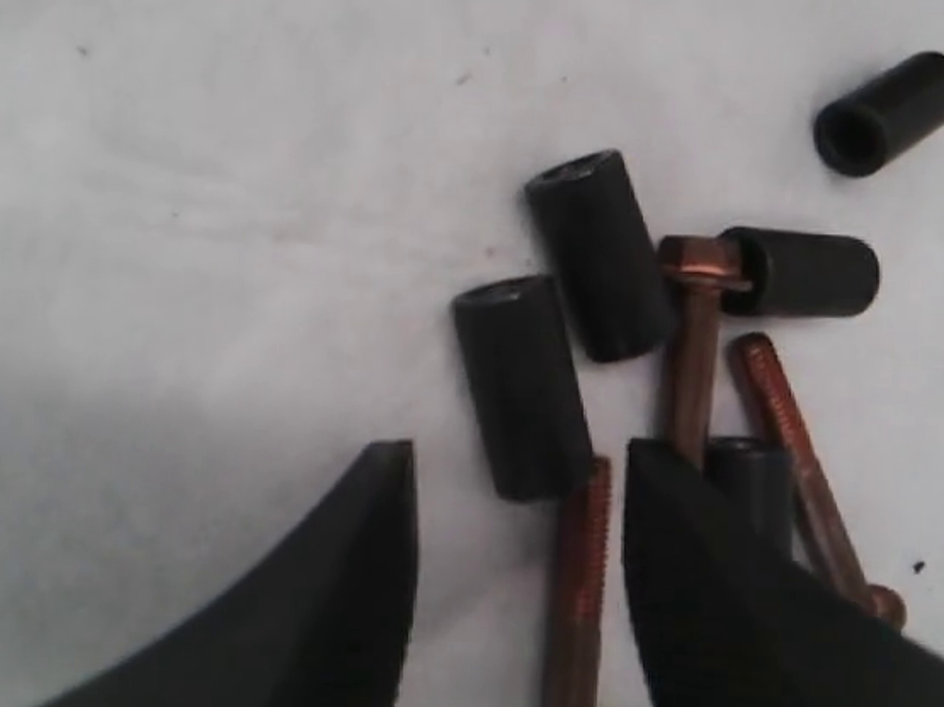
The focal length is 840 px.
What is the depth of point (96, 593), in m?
0.12
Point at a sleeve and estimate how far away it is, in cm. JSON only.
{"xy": [521, 384], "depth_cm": 13.2}
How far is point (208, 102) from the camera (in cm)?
12.2
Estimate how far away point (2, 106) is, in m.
0.11
